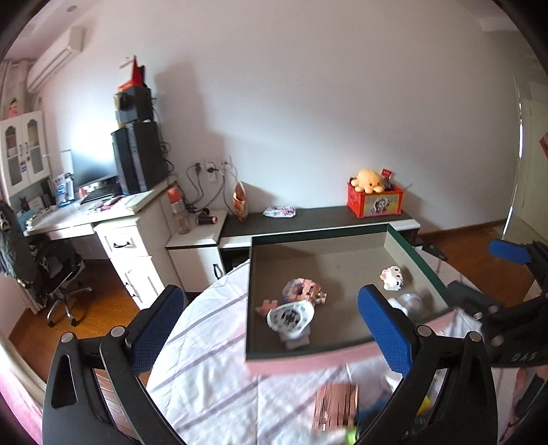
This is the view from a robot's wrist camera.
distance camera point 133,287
97 cm, roughly.

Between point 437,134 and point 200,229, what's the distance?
It's about 180 cm.

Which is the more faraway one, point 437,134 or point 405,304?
Point 437,134 is further away.

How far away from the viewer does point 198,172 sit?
The camera is 122 cm from point 198,172.

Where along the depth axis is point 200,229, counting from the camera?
Roughly 113 cm from the viewpoint.

